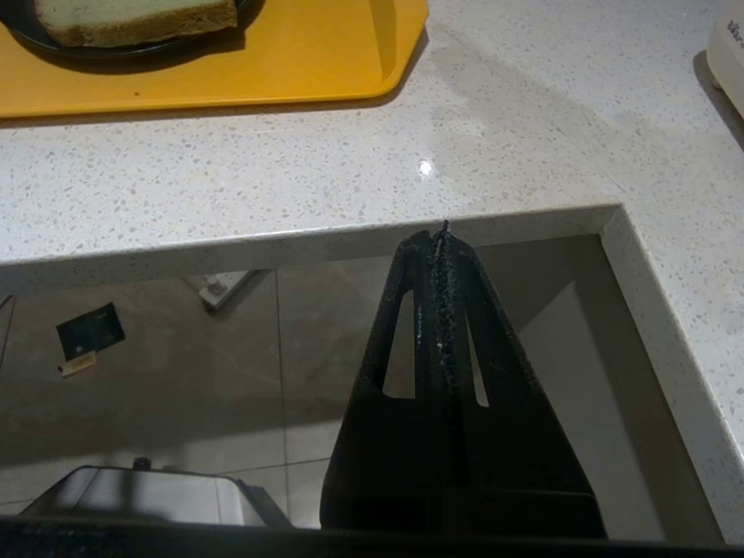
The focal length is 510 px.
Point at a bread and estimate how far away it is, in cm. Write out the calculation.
Pixel: (89, 18)
Edge pixels: (38, 18), (236, 18)
Size in the image = 236 - 38 = 198 px
Actual size: about 12.9 cm
Distance = focal length * actual size / size in the image = 510 * 12.9 / 198 = 33.2 cm
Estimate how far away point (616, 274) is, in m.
0.347
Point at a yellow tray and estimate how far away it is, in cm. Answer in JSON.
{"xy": [331, 38], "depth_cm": 39.2}
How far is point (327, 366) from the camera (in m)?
1.075
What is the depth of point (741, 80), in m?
0.349
